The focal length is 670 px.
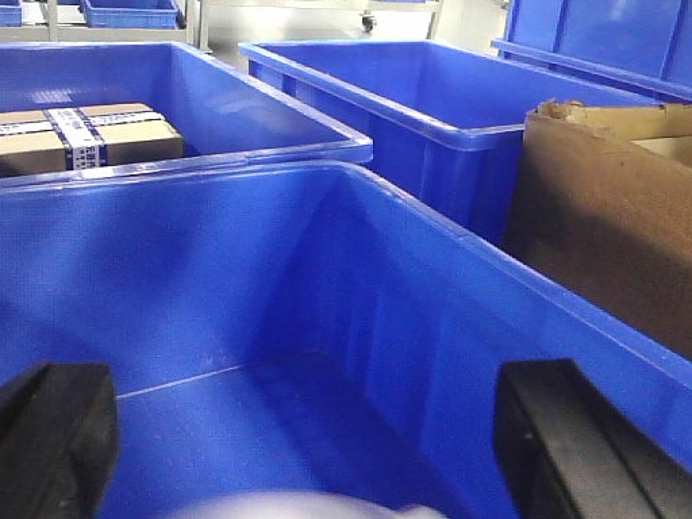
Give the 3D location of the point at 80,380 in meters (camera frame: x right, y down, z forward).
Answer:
(-0.042, 0.019, 0.105)

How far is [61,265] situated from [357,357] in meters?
0.22

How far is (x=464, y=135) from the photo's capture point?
57.9 centimetres

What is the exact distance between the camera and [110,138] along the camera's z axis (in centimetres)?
67.1

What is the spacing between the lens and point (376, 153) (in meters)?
0.68

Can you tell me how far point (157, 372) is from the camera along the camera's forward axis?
0.49 meters

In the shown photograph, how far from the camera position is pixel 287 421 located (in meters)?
0.48

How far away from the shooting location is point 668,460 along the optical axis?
0.09 m

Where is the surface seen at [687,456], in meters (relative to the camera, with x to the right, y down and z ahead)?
(0.135, 0.078, 0.284)

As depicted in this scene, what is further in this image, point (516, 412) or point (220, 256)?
point (220, 256)

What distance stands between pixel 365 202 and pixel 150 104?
0.47 metres

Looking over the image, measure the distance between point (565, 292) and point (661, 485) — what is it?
0.25 metres

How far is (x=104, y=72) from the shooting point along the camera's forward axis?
78.8 centimetres

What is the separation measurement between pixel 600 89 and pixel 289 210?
20.55 inches

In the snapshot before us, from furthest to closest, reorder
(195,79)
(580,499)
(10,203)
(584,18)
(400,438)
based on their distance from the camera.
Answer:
(584,18)
(195,79)
(400,438)
(10,203)
(580,499)

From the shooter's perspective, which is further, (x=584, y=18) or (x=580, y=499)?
(x=584, y=18)

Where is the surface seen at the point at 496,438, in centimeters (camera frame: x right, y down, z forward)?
(2.5, 3.0, 11.8)

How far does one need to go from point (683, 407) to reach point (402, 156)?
1.337 ft

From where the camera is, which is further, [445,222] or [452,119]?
[452,119]

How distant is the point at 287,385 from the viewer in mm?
514

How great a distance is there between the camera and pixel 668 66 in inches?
34.69

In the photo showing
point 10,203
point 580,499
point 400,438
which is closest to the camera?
point 580,499
